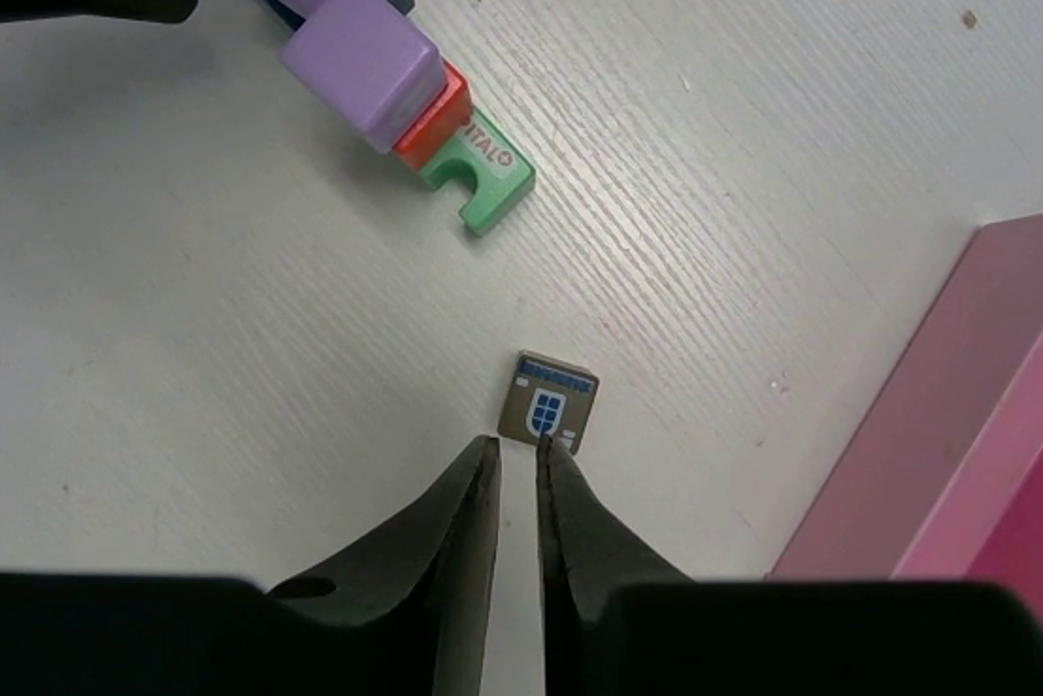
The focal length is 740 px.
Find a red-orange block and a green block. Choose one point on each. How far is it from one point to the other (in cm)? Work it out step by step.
Red-orange block: at (446, 116), depth ≈ 22.5 cm
Green block: at (480, 155), depth ≈ 24.8 cm
Offset in the image plane ≈ 1.0 cm
Depth offset = 24.8 - 22.5 = 2.3 cm
Total distance = √(offset in the image plane² + depth offset²) = √(1.0² + 2.3²) = 2.5 cm
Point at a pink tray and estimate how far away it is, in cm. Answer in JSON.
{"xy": [994, 464], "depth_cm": 29.3}
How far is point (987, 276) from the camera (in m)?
0.262
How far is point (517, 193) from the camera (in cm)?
25.6
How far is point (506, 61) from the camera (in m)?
0.275
